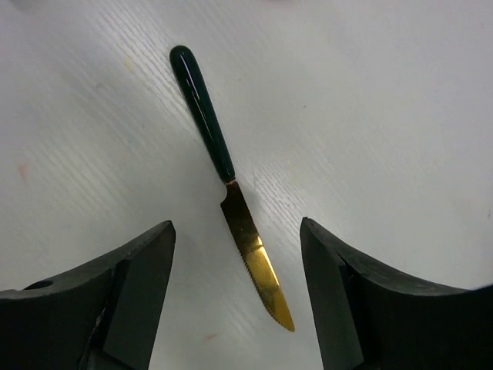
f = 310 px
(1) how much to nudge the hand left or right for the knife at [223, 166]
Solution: 0.9 cm left, roughly.
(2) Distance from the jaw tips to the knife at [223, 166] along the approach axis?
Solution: About 4.4 cm along the axis.
